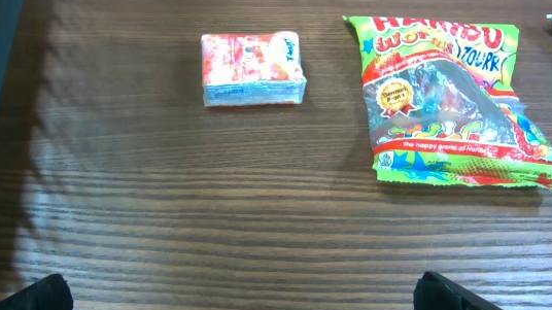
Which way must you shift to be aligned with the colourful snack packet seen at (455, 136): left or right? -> right
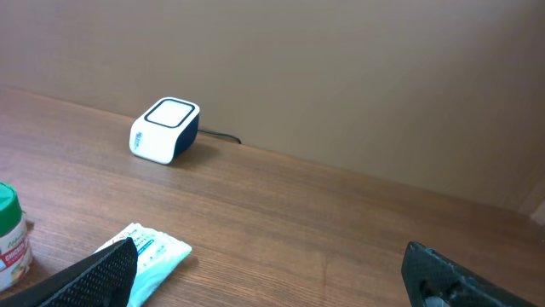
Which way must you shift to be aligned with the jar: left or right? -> left
